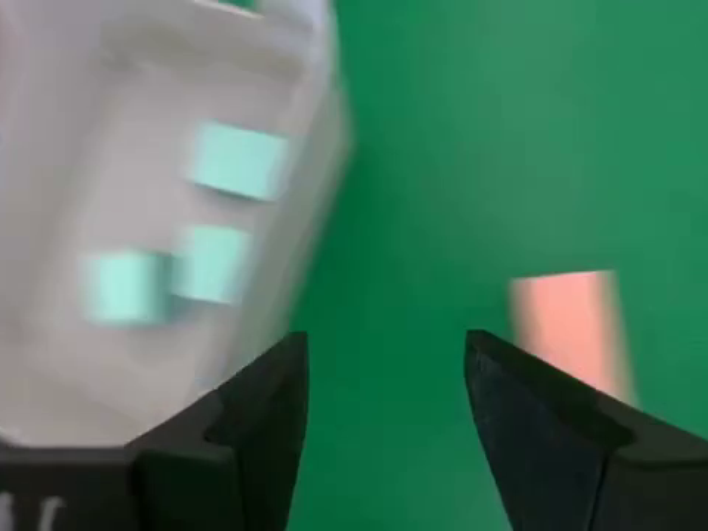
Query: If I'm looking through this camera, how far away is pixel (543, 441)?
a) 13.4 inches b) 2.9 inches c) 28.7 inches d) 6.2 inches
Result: b
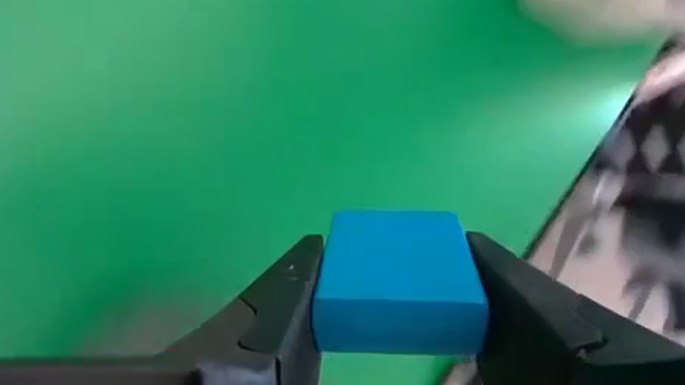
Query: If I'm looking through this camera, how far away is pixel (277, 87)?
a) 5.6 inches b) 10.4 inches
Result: b
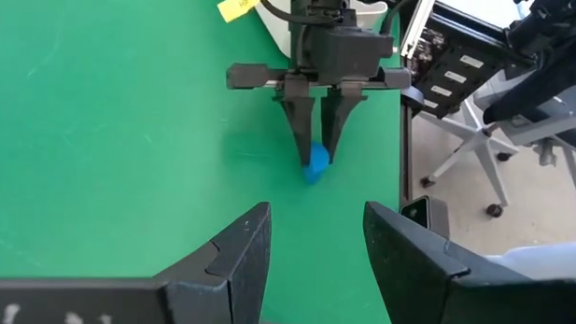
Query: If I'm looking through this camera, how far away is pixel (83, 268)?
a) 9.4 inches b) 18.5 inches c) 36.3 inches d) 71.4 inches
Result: a
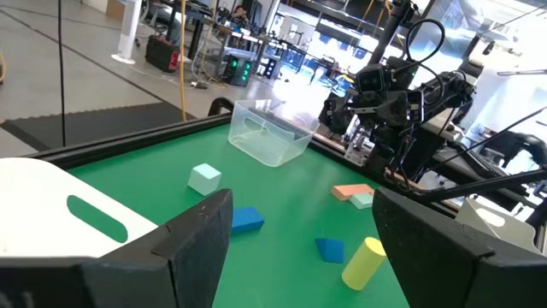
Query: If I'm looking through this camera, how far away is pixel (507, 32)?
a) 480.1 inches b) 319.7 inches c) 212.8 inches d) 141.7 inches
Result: d
